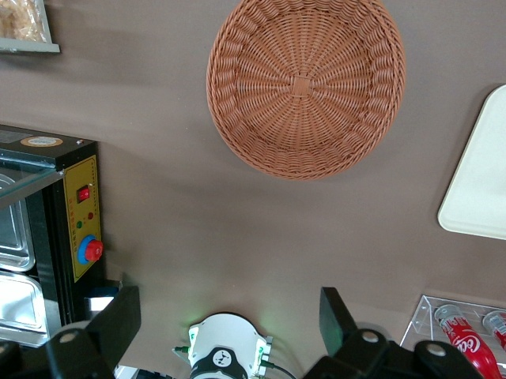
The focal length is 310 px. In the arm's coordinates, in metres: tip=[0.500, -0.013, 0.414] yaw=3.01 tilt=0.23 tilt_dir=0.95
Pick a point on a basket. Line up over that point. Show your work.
Basket: at (306, 83)
Where the gripper would land: (271, 141)
Offset right in the picture ≈ 0.056 m
Offset up in the picture ≈ 0.095 m
Picture right, in the arm's axes = (cos(yaw), sin(yaw)) = (cos(3.01), sin(3.01)) = (-0.991, 0.131)
Picture up, in the arm's axes = (-sin(yaw), cos(yaw)) = (-0.131, -0.991)
Move = offset right × picture right + offset up × picture up = 0.056 × (-0.991, 0.131) + 0.095 × (-0.131, -0.991) = (-0.068, -0.087) m
Goal = tip + move = (0.500, -0.013) + (-0.068, -0.087) = (0.432, -0.100) m
Distance to move = √((-0.068)² + (-0.087)²) = 0.110 m
Lined up before the move (within 0.02 m)? 0.110 ≥ 0.02, so no
